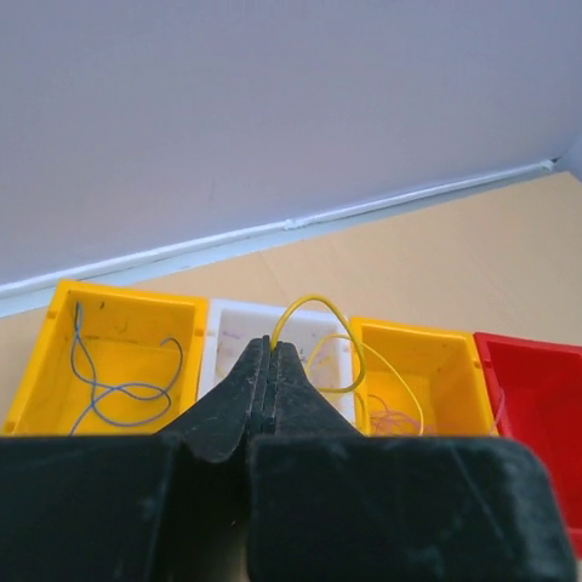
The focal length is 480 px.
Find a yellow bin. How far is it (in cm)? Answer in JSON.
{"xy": [125, 324], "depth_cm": 40.9}
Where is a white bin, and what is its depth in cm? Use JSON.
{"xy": [235, 321], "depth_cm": 40.6}
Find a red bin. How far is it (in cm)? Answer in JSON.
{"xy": [546, 388], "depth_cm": 48.3}
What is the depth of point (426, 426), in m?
0.452
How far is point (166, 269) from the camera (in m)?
0.505
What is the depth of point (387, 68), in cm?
46.0
